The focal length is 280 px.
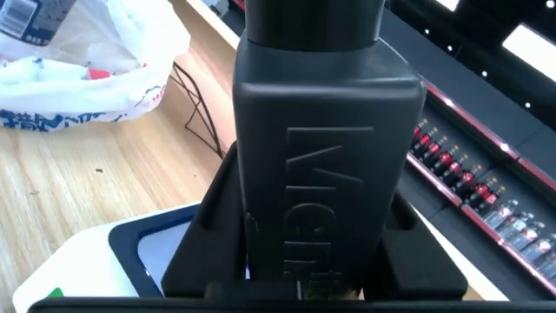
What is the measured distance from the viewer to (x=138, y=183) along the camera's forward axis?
0.999ft

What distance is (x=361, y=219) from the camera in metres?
0.069

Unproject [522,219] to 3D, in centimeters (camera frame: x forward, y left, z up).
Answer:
(233.3, -204.9, -51.6)

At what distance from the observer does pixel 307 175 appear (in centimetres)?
6.2

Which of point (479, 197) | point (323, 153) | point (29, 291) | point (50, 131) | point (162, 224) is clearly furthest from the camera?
point (479, 197)

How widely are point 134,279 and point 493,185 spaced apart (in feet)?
10.170

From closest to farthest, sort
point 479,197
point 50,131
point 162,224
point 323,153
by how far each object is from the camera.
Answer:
1. point 323,153
2. point 162,224
3. point 50,131
4. point 479,197

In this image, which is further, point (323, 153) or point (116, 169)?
point (116, 169)

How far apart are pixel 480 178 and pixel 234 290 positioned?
10.171 ft

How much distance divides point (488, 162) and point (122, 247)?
3183 mm

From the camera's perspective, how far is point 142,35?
0.371 meters

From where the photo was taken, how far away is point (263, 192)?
6.5 centimetres

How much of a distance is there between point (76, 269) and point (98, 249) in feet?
0.043

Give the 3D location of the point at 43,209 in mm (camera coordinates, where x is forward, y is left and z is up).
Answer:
(203, 166, -38)

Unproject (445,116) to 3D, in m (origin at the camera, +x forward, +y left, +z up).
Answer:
(2.828, -1.702, 0.404)

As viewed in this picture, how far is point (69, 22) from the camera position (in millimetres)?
347

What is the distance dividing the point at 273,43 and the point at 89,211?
0.237 meters

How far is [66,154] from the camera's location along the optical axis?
0.846 ft

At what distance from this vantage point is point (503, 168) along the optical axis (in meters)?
2.544

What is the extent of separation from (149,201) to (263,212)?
0.262 metres

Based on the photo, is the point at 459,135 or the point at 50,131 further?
the point at 459,135

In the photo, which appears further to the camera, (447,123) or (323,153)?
(447,123)

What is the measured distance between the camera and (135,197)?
282mm
